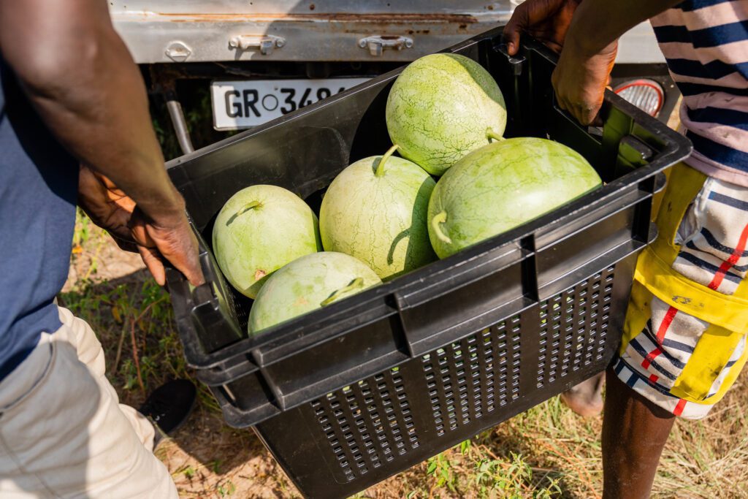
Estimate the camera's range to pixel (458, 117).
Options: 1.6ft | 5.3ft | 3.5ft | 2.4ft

5.3ft

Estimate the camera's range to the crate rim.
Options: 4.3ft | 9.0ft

4.3ft

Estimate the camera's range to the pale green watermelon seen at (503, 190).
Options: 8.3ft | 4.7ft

4.7ft

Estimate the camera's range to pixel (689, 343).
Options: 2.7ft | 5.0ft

5.0ft

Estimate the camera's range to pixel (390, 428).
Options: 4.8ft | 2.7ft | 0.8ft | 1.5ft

4.8ft

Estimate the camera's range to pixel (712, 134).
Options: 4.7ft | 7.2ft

4.7ft

